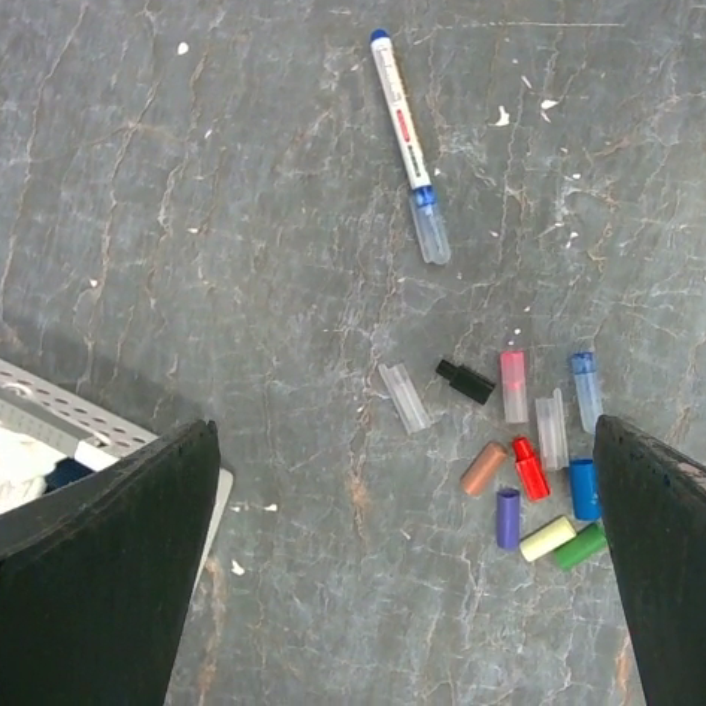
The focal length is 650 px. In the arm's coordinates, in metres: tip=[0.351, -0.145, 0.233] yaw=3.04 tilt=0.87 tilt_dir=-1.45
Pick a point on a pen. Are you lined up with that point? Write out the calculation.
Pen: at (430, 227)
Spot straight below the gripper: (504, 369)
Gap right in the image ~ -0.040 m
Gap up in the image ~ 0.079 m
Image right, in the arm's axes = (cos(yaw), sin(yaw)) = (cos(3.04), sin(3.04)) = (-0.995, 0.101)
Image up, in the arm's axes = (-sin(yaw), cos(yaw)) = (-0.101, -0.995)
Move = gap right * image right + gap up * image up = -0.040 * (-0.995, 0.101) + 0.079 * (-0.101, -0.995) = (0.032, -0.083) m
Target = tip + move = (0.351, -0.145) + (0.032, -0.083) = (0.383, -0.228) m
Distance to move = sqrt(0.032**2 + (-0.083)**2) = 0.089 m
Lined up (within 0.02 m)? 0.089 >= 0.02, so no
